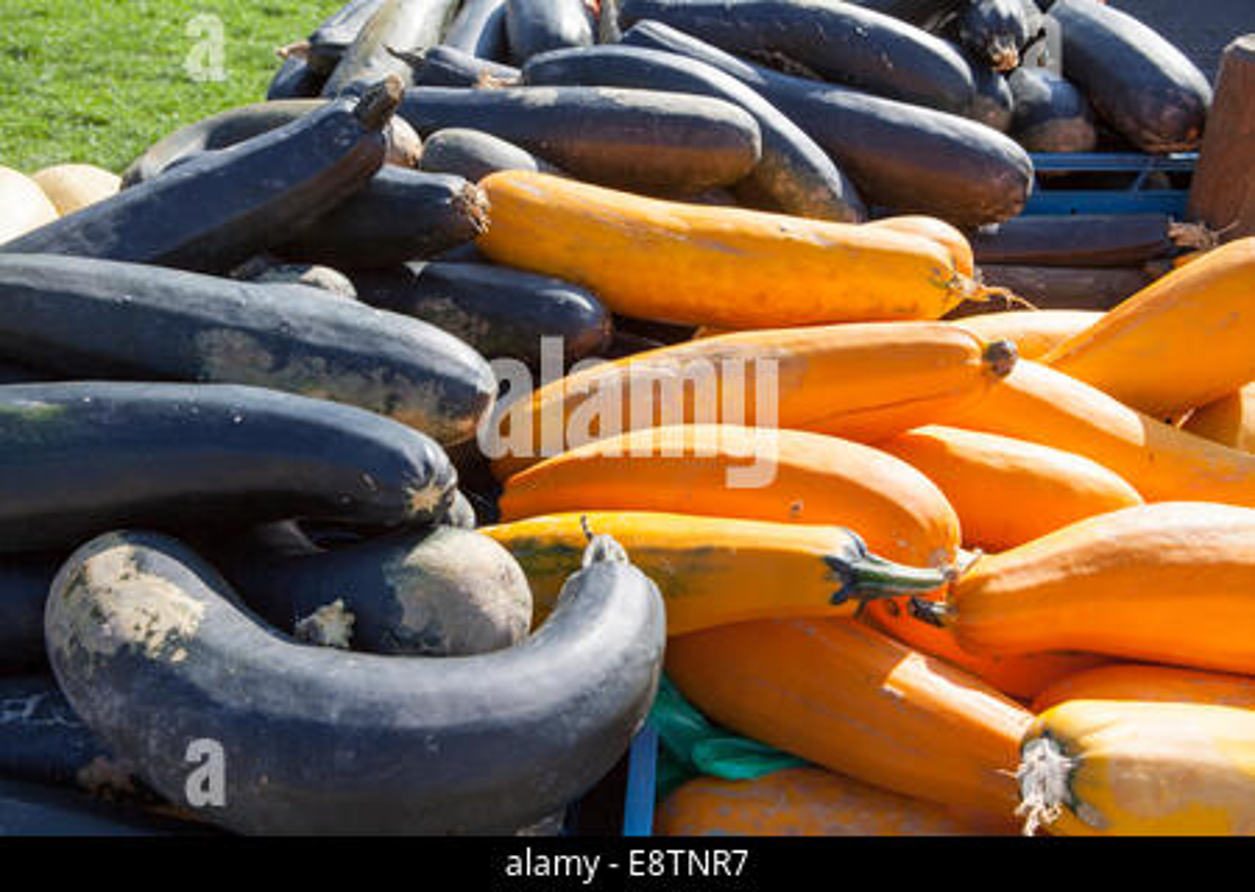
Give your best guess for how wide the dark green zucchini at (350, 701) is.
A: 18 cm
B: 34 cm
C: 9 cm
C
